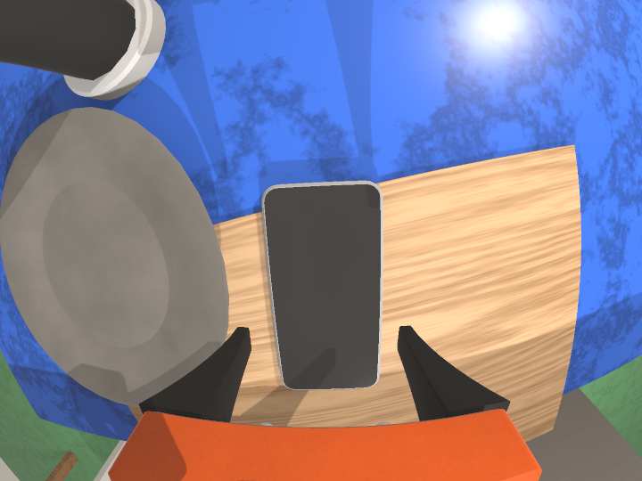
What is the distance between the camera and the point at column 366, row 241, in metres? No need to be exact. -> Looks like 0.20 metres.
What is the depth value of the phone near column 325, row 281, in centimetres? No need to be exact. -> The phone near column 325, row 281 sits about 20 centimetres away.
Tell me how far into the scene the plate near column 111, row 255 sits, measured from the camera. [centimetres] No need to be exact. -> The depth is 21 centimetres.
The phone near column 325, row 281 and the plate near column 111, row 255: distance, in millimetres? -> Somewhere around 167 millimetres.
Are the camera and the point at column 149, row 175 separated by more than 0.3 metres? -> No
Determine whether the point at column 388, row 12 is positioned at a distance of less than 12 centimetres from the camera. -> No
